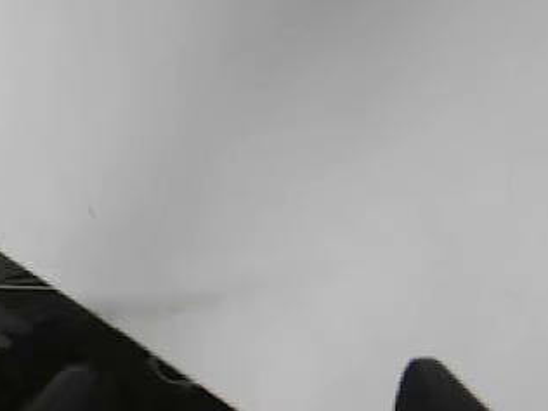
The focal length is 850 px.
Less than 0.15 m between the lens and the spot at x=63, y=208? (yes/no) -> no
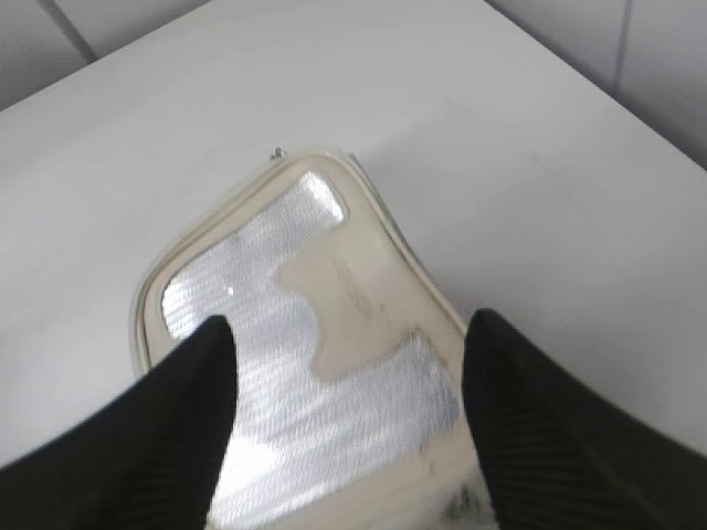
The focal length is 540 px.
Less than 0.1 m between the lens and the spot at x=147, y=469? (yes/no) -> yes
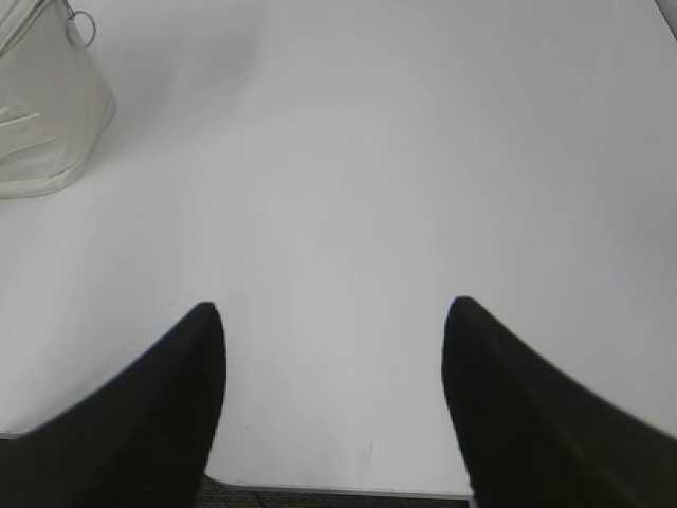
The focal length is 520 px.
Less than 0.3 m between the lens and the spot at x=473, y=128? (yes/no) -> no
